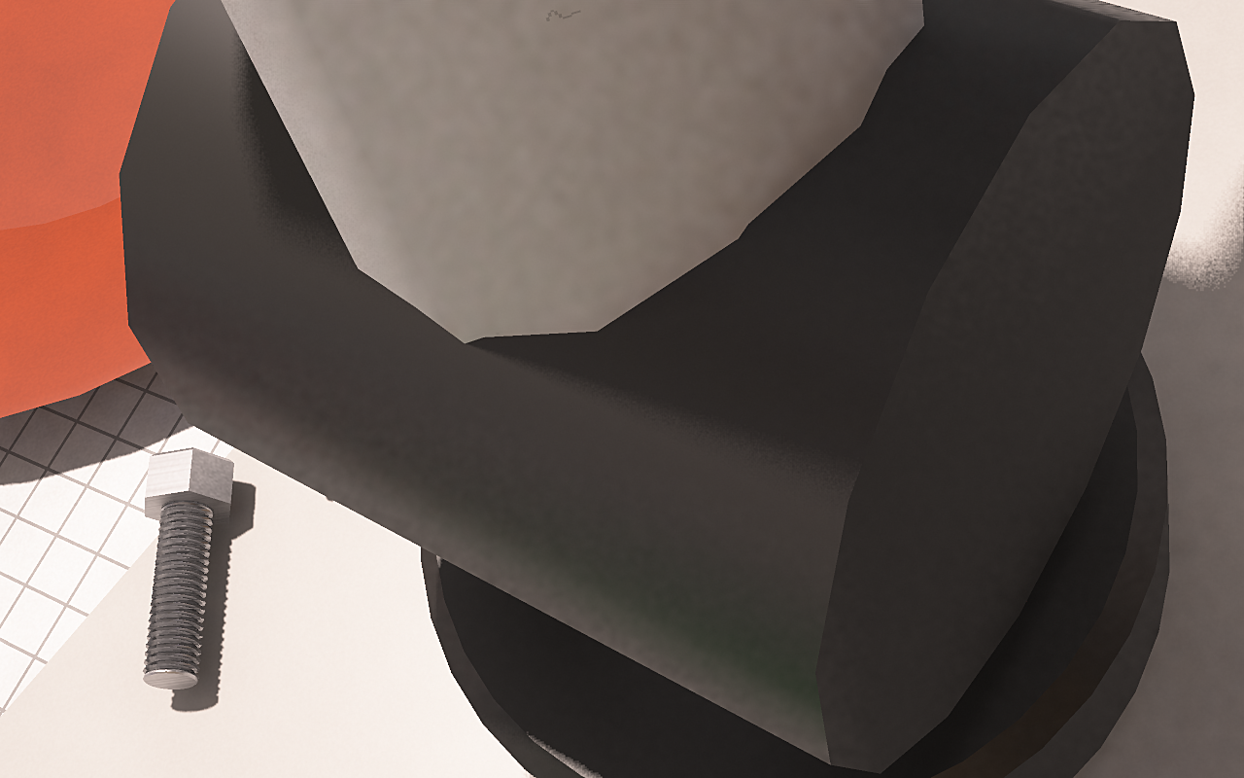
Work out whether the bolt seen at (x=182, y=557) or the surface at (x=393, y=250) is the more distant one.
the bolt seen at (x=182, y=557)

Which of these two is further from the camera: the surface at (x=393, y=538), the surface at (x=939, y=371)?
the surface at (x=393, y=538)

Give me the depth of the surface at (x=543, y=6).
about 14cm

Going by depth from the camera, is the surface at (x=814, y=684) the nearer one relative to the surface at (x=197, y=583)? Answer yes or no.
yes

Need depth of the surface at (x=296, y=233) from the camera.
about 19cm

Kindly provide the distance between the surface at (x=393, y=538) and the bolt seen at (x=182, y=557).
about 4cm

